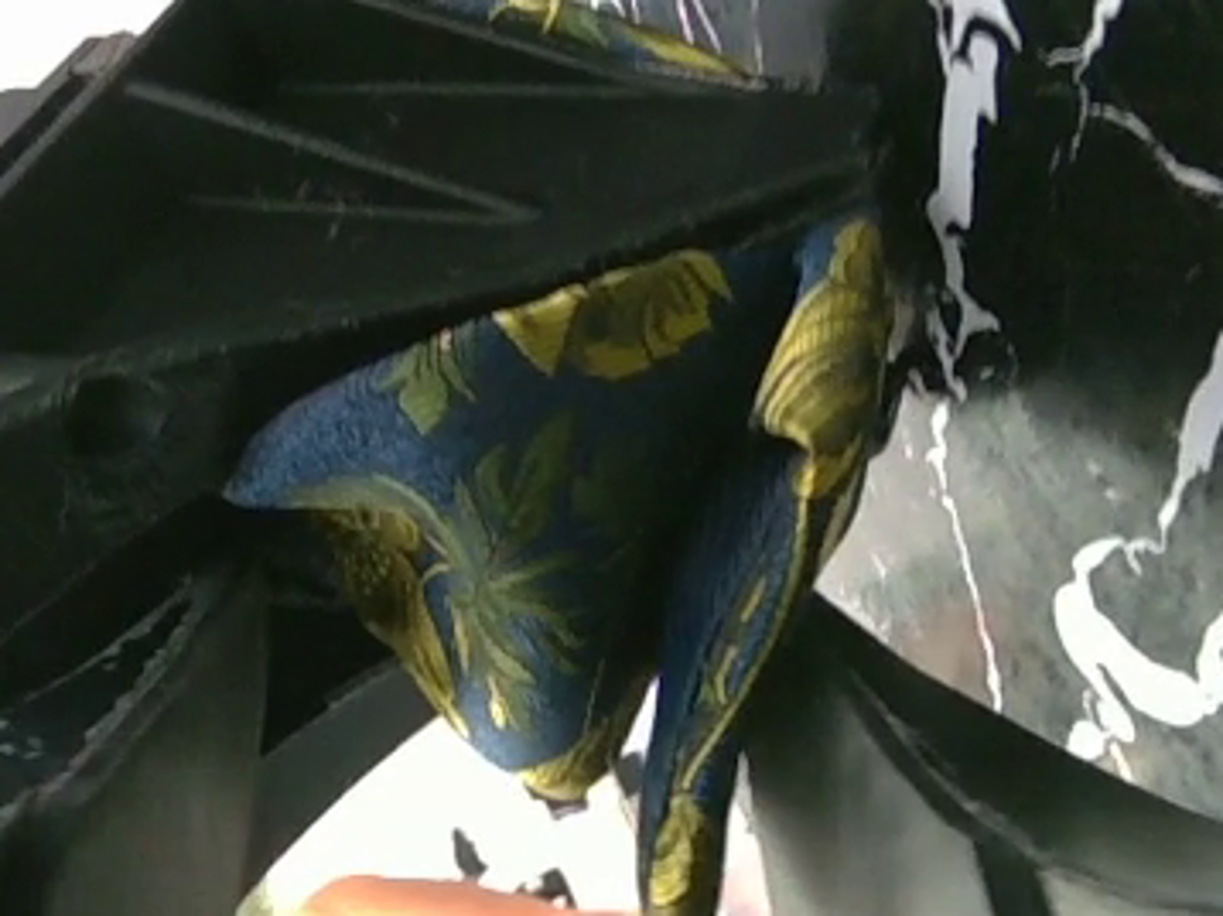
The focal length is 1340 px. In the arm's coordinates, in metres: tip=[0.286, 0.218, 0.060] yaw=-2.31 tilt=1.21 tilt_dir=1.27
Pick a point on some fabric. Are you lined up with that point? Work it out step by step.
Fabric: at (585, 500)
Spot straight below the gripper: (503, 578)
Error right in the image ≈ 0.001 m
Error up in the image ≈ 0.031 m
Image right, in the arm's axes = (cos(yaw), sin(yaw)) = (cos(-2.31), sin(-2.31)) = (-0.674, -0.739)
Image up, in the arm's axes = (-sin(yaw), cos(yaw)) = (0.739, -0.674)
Move = error right · image right + error up · image up = 0.001 · (-0.674, -0.739) + 0.031 · (0.739, -0.674) = (0.022, -0.022) m
Target = tip + move = (0.286, 0.218) + (0.022, -0.022) = (0.308, 0.196) m
Distance to move = √(0.022² + (-0.022)²) = 0.031 m
Lined up (within 0.02 m)? 0.031 ≥ 0.02, so no
